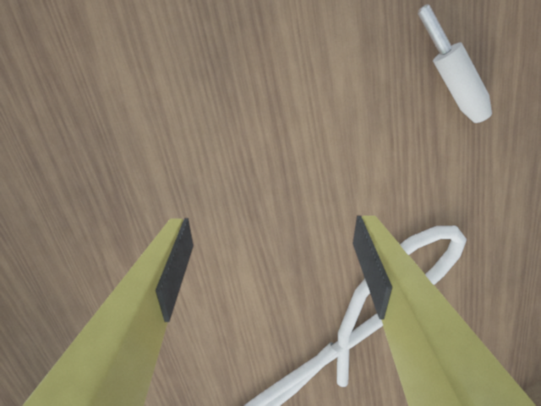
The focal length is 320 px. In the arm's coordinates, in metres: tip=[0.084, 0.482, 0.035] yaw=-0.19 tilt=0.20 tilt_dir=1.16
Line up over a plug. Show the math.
Plug: pixel (457, 70)
Where the gripper would land: (270, 210)
Gap right in the picture: about 0.066 m
Gap up in the picture: about 0.054 m
Picture right, in the arm's axes = (cos(yaw), sin(yaw)) = (cos(-0.19), sin(-0.19)) = (0.982, -0.189)
Picture up, in the arm's axes = (-sin(yaw), cos(yaw)) = (0.189, 0.982)
Move = gap right * picture right + gap up * picture up = 0.066 * (0.982, -0.189) + 0.054 * (0.189, 0.982) = (0.075, 0.041) m
Goal = tip + move = (0.084, 0.482) + (0.075, 0.041) = (0.159, 0.523) m
Length of the move = sqrt(0.075^2 + 0.041^2) = 0.085 m
Lined up already (within 0.02 m)? 0.085 >= 0.02, so no
